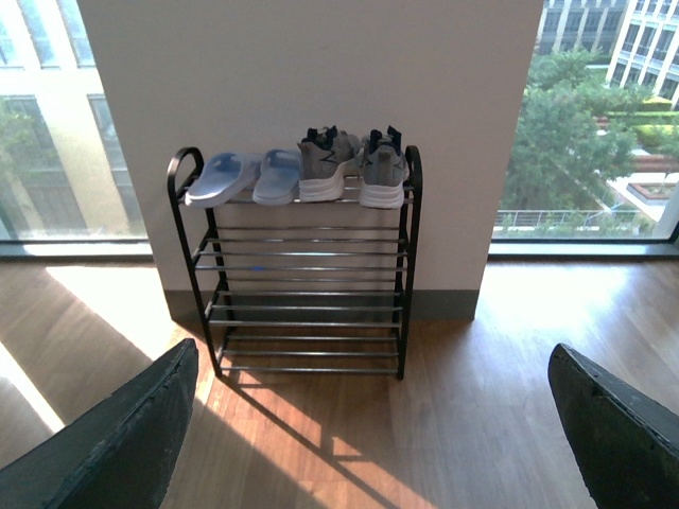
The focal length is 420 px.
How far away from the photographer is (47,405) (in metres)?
1.058

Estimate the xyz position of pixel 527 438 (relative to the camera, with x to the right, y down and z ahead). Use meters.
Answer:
(0.429, 0.408, 0.954)

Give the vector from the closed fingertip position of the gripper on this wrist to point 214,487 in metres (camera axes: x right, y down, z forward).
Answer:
(-0.260, 0.440, 0.748)

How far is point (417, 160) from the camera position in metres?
0.813

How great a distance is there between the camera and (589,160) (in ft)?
4.880

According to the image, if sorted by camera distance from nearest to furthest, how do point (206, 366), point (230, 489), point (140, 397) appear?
point (140, 397)
point (230, 489)
point (206, 366)

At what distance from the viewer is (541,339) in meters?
1.207

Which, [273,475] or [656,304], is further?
[656,304]

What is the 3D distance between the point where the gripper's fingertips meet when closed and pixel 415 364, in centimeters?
107.4

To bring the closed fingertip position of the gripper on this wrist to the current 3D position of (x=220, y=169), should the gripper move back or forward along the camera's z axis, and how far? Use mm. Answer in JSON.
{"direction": "forward", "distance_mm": 749}

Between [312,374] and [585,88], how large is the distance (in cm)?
124.0

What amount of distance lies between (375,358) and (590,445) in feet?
3.522

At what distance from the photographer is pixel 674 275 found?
4.814 ft

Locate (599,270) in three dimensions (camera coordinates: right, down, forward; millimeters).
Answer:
(929, 41, 1493)

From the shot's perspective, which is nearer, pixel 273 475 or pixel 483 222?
pixel 273 475

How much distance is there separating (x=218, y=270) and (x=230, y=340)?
7.77 inches

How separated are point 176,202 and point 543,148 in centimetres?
124.2

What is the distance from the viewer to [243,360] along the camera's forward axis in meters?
1.116

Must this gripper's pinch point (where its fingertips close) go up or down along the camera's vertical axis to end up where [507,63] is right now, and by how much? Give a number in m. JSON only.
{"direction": "up", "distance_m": 0.435}

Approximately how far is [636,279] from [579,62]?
2.482ft

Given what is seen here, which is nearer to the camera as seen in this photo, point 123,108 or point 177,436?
point 177,436

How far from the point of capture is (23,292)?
143.3 cm

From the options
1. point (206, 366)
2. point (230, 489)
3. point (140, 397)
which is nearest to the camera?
point (140, 397)

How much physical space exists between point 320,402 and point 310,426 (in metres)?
0.068

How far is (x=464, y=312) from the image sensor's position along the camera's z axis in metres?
1.288

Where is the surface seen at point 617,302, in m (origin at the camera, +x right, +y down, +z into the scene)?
(0.899, 0.140, 1.351)

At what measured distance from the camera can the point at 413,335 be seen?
3.970 ft
